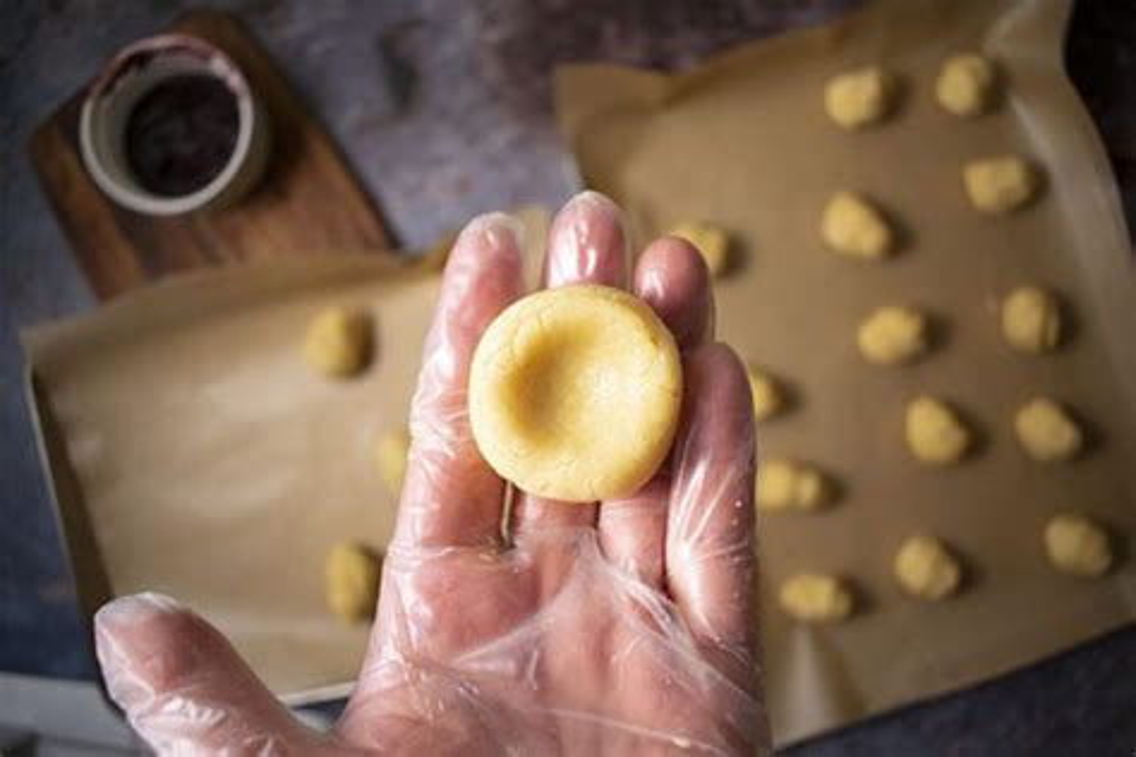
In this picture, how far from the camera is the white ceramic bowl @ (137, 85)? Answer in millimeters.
726
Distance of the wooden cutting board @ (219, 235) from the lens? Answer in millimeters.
739
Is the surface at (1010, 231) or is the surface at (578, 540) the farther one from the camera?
surface at (1010, 231)
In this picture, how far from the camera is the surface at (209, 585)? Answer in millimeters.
725
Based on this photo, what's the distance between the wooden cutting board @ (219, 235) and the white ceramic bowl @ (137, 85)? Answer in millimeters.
73
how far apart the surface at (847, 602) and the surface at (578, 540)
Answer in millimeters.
154
